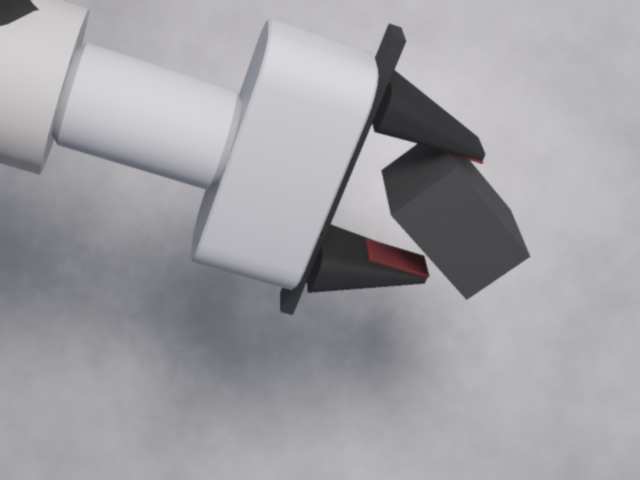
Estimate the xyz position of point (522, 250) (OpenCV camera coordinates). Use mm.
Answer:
(82, 4, 452)

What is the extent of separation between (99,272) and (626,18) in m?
0.38

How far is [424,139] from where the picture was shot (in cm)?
43.2

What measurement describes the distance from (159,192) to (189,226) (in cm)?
2.9

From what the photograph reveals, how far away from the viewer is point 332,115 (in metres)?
0.42

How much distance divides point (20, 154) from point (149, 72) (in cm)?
5.7

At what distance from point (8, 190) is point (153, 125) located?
0.33m

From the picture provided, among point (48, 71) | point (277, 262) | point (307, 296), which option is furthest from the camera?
point (307, 296)

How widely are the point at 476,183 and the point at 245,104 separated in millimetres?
100

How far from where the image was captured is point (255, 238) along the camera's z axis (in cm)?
44.2

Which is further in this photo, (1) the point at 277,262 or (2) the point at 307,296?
(2) the point at 307,296

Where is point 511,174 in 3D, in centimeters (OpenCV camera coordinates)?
(12.4, -4.2, 72.4)

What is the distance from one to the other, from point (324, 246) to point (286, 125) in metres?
0.07

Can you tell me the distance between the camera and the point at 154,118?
420 mm

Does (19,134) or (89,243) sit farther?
(89,243)

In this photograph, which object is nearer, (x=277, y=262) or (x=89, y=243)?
(x=277, y=262)

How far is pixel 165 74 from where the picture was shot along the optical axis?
0.43m

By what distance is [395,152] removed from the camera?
724mm

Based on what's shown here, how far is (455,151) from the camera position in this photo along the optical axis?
0.44 m

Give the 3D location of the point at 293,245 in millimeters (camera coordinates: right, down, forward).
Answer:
(-11, 2, 444)

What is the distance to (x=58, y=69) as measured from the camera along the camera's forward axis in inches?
15.75

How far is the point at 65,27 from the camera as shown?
40.6 centimetres

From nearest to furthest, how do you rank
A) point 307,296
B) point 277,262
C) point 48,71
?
point 48,71
point 277,262
point 307,296
